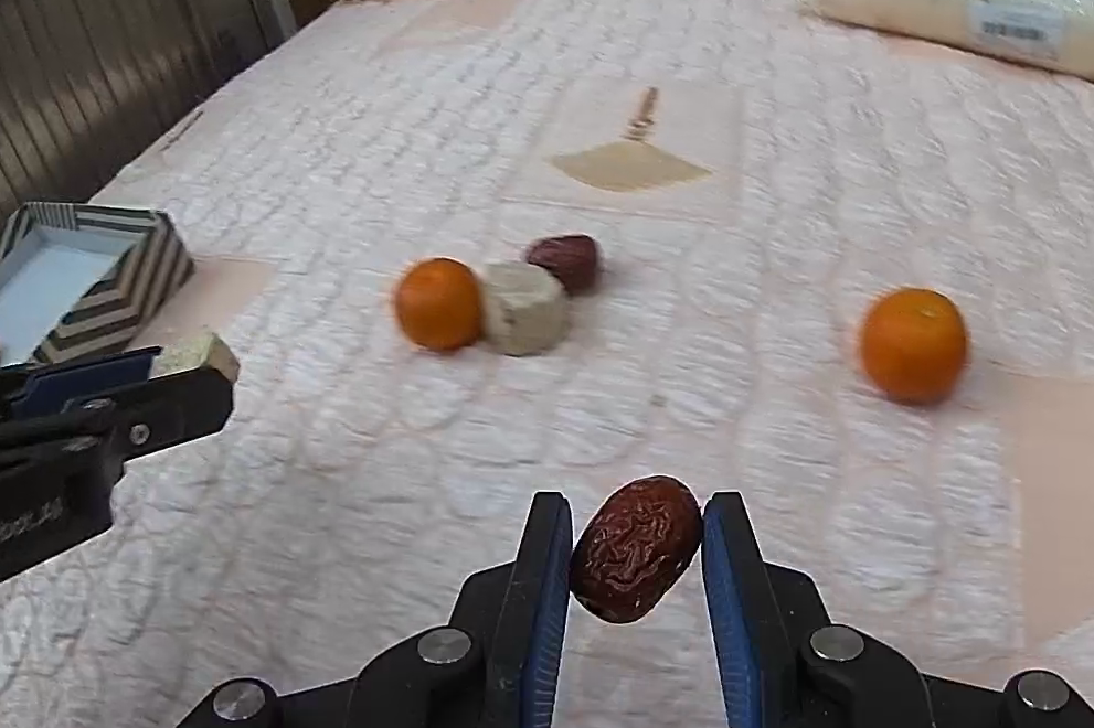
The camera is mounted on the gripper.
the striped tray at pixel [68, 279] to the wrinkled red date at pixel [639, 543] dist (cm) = 40.7
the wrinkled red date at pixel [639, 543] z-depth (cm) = 11.4
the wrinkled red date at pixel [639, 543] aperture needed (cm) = 1.8
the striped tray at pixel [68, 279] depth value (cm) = 31.7
